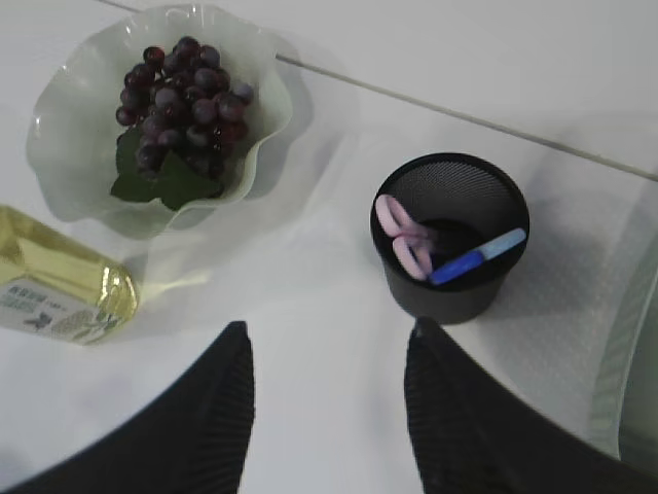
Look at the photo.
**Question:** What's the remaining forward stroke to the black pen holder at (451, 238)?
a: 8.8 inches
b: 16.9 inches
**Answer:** a: 8.8 inches

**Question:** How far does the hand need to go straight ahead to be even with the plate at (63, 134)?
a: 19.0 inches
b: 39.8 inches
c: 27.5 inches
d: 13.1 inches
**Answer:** d: 13.1 inches

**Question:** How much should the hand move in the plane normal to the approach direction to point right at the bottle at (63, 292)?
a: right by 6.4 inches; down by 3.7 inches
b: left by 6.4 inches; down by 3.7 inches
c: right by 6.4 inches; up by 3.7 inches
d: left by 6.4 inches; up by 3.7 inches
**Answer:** b: left by 6.4 inches; down by 3.7 inches

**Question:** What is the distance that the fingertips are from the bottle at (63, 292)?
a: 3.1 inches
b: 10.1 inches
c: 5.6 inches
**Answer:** b: 10.1 inches

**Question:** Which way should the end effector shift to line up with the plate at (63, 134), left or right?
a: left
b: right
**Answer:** a: left

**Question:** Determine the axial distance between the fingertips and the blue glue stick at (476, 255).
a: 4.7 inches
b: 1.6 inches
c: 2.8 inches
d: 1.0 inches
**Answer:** a: 4.7 inches

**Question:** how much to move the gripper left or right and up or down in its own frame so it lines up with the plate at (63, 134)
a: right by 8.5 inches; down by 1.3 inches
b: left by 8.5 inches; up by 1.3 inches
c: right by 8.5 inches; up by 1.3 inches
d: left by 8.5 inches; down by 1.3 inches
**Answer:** d: left by 8.5 inches; down by 1.3 inches

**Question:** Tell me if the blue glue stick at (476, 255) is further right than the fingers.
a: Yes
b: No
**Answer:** a: Yes

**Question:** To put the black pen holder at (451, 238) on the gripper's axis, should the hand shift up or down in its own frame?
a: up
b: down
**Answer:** b: down

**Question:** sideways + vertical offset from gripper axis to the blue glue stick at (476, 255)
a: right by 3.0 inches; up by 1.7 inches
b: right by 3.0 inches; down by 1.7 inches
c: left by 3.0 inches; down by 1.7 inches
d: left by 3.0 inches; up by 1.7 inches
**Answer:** b: right by 3.0 inches; down by 1.7 inches

